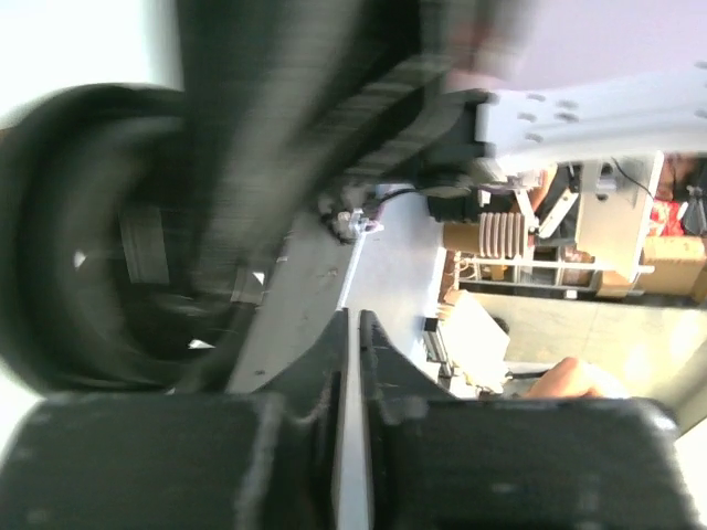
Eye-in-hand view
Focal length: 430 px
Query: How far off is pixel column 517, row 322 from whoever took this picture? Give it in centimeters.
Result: ~399 centimeters
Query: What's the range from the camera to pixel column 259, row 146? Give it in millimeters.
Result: ~92 millimeters
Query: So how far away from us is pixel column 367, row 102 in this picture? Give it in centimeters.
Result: ~10 centimeters
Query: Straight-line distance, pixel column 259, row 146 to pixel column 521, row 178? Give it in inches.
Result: ~14 inches
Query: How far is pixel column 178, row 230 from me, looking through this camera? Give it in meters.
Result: ~0.11 meters
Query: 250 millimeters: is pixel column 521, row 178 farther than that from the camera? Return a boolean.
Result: true
